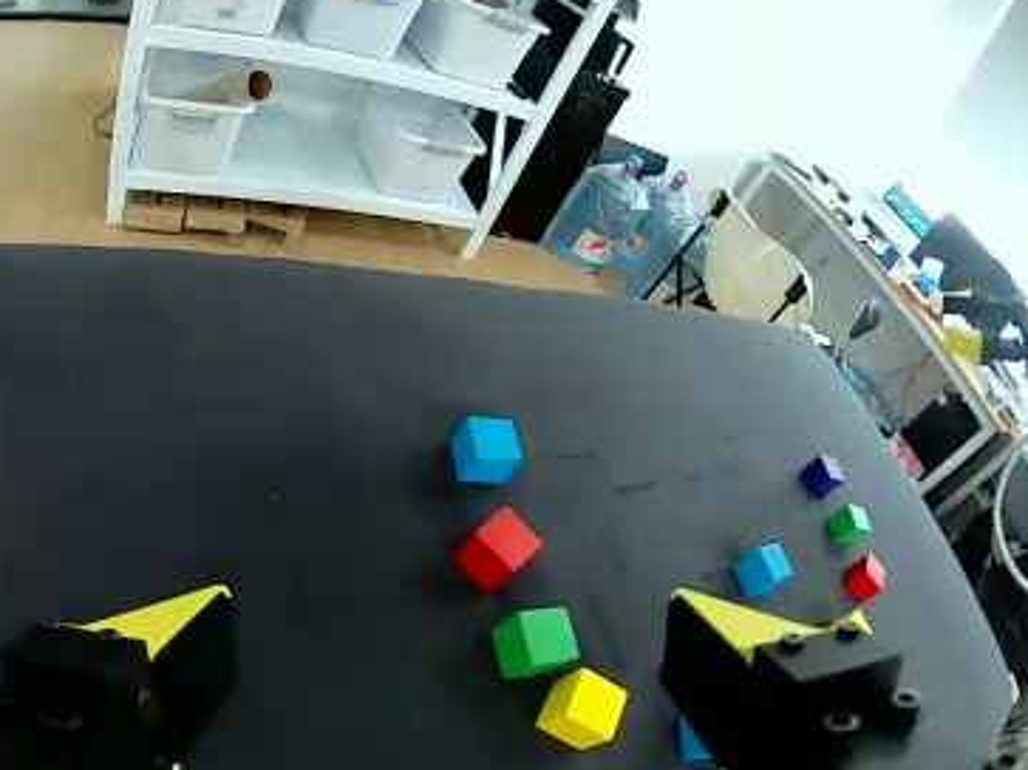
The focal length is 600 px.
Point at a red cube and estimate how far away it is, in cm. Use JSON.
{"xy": [499, 544], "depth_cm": 30.3}
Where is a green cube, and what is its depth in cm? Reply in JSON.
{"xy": [530, 638], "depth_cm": 27.2}
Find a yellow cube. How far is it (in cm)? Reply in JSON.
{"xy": [581, 709], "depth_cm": 25.3}
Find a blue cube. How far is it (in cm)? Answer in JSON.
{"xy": [488, 451], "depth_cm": 34.7}
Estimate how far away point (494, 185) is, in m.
1.79
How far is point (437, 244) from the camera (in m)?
1.90
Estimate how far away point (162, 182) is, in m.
1.37
